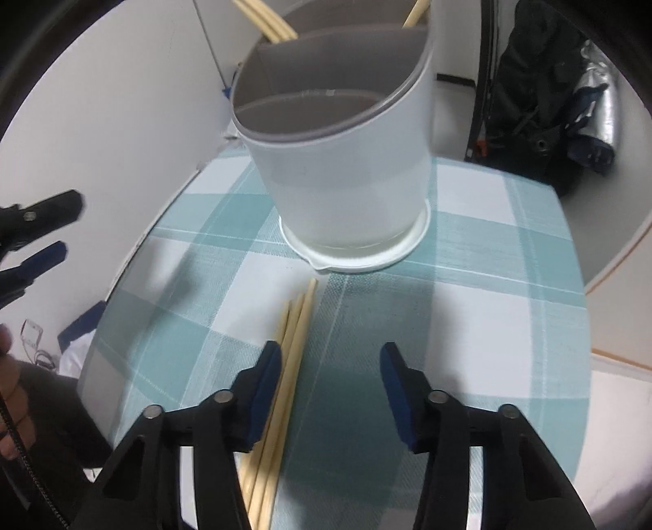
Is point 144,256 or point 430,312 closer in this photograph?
point 430,312

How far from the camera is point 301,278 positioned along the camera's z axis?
17.6 cm

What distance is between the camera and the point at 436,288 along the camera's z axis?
15.6cm

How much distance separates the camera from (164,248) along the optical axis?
0.713 ft

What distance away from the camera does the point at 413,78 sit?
68 millimetres

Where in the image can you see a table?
[553, 360]

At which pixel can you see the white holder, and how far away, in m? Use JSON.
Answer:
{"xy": [346, 179], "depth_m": 0.103}

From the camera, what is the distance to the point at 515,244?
16.1 cm

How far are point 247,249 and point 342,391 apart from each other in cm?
13.4

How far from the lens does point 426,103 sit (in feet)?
0.273

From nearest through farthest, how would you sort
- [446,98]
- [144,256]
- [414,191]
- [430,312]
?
[414,191] → [430,312] → [144,256] → [446,98]

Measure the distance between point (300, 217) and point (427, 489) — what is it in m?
0.133

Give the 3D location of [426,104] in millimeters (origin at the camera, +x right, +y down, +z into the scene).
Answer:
(41, -78, 84)

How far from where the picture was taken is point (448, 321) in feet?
0.468

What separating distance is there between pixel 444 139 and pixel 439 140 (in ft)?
0.105

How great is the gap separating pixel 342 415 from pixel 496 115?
1.478ft

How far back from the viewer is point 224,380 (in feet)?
0.470

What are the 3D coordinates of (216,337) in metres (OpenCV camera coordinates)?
(-0.082, 0.038, 0.160)

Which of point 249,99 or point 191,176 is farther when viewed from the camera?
point 191,176
